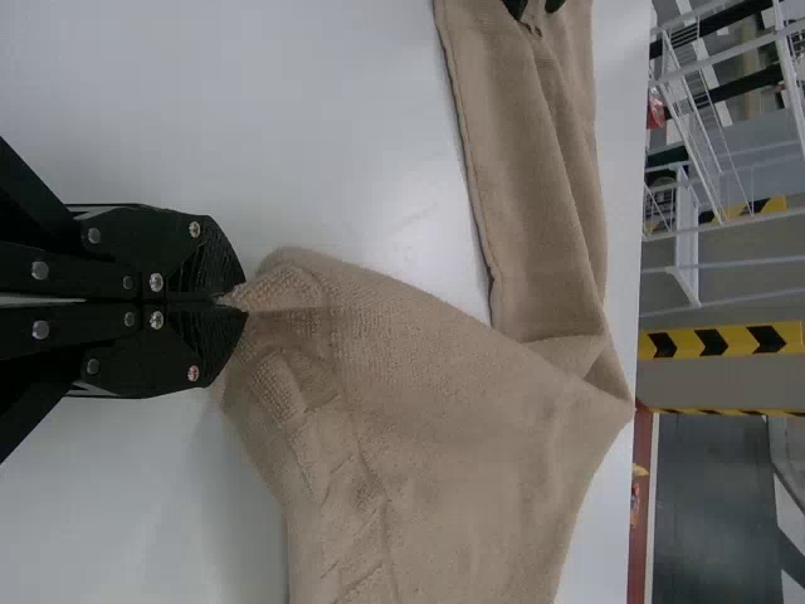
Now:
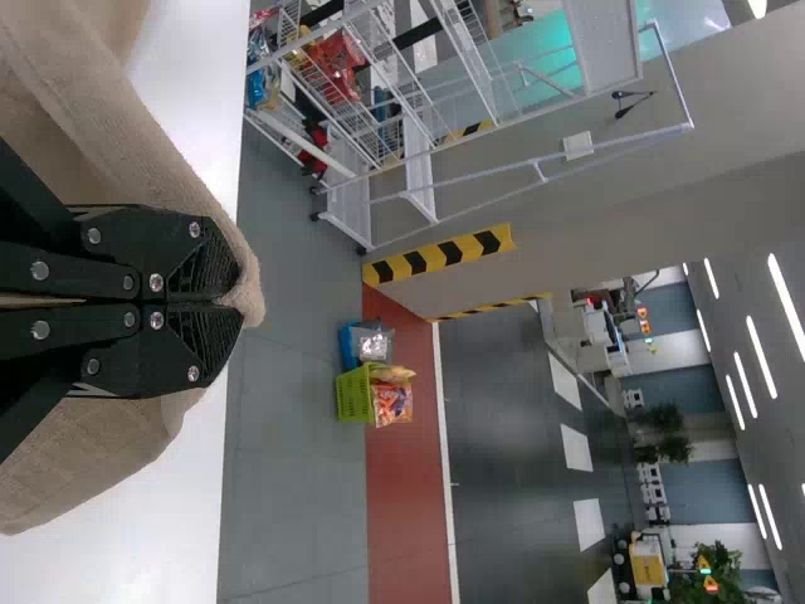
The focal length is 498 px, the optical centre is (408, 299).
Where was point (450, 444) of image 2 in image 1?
[656, 555]
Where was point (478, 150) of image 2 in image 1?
[764, 235]
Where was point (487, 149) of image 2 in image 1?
[776, 230]
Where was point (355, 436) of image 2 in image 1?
hidden
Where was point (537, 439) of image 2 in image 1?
[753, 579]
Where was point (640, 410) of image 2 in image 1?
out of view
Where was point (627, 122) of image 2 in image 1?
out of view
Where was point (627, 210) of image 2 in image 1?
out of view
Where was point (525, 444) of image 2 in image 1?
[738, 586]
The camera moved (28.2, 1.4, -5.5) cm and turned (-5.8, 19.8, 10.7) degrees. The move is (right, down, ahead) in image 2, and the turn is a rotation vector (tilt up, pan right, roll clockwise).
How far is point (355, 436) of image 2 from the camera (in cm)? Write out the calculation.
In image 1: hidden, so can't triangulate
Depth by eye: about 220.7 cm
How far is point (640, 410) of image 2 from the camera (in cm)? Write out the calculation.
In image 1: out of view, so can't triangulate
Depth by eye: about 1286.2 cm
